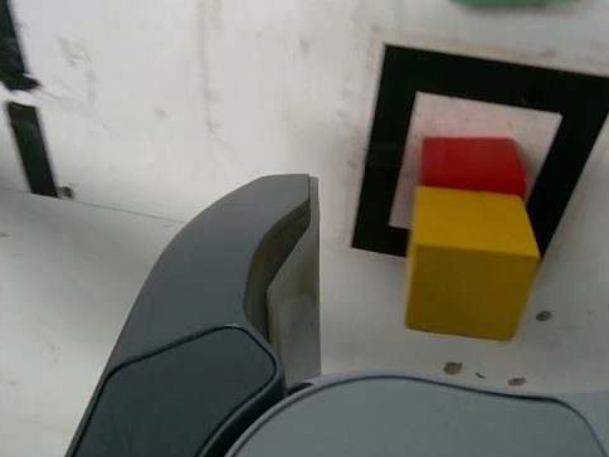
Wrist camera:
Prompt: Camera-wise, point <63, 238> or point <434, 25>, which is closer?
Response: point <434, 25>

Prompt: Where in the image can you see the yellow cube?
Response: <469, 261>

Prompt: what depth is point <45, 19> at
Measure in meters. Digits only.
Response: 0.226

Prompt: Do you have the red cube in sight? Yes or no?
Response: Yes.

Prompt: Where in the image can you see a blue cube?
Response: Not in this picture.

